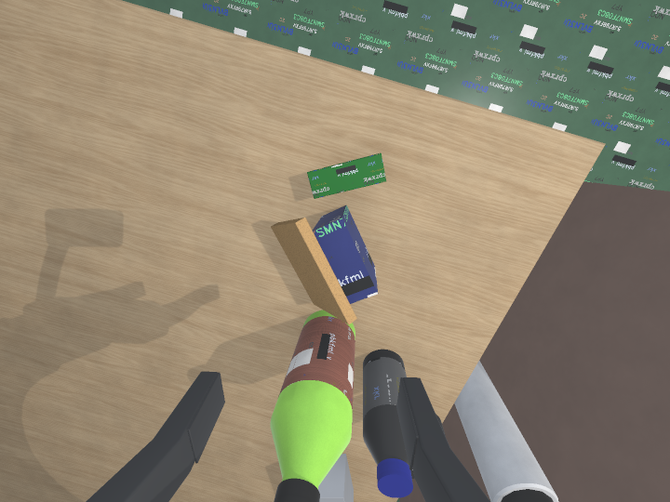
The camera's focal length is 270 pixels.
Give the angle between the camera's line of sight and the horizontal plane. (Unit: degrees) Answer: 70
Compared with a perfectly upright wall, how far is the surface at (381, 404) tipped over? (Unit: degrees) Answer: 0
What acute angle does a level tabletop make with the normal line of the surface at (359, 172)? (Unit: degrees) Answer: 90
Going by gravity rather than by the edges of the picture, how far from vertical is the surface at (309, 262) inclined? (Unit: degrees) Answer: 36
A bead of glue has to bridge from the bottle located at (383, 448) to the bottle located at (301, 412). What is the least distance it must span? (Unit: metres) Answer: 0.025
